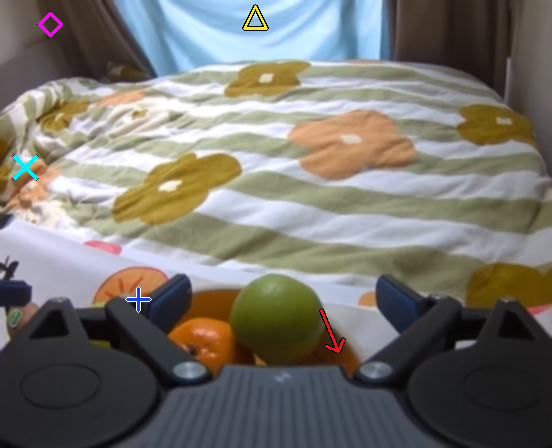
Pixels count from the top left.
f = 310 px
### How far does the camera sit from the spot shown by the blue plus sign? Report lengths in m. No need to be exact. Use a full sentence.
The range from the camera to the spot shown by the blue plus sign is 0.10 metres.

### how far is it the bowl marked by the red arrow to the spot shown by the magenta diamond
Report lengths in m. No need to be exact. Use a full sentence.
The real-world distance between the bowl marked by the red arrow and the spot shown by the magenta diamond is approximately 1.98 metres.

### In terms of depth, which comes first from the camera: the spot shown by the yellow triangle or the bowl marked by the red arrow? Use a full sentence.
The nearer to the camera, of the spot shown by the yellow triangle and the bowl marked by the red arrow, is the bowl marked by the red arrow.

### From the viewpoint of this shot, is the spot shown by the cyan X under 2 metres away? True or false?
true

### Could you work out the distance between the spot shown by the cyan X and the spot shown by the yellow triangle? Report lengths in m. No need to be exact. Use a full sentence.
The distance separating the spot shown by the cyan X and the spot shown by the yellow triangle is roughly 1.13 metres.

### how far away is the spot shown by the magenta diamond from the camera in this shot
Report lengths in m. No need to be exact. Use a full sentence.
Measured from the camera, the spot shown by the magenta diamond is 1.15 metres away.

